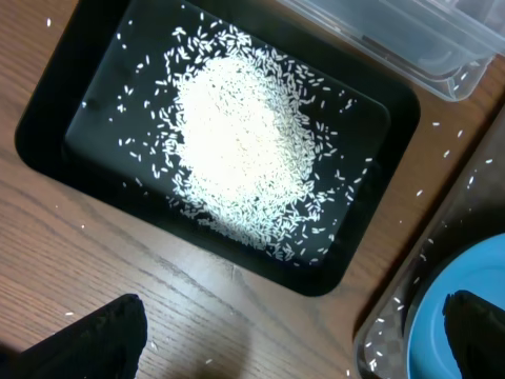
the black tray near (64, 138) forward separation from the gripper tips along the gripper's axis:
20.5 centimeters.
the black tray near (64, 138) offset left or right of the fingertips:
Left 19.2 centimeters.
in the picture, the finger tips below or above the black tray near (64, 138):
Below.
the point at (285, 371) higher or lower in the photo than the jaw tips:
Lower.
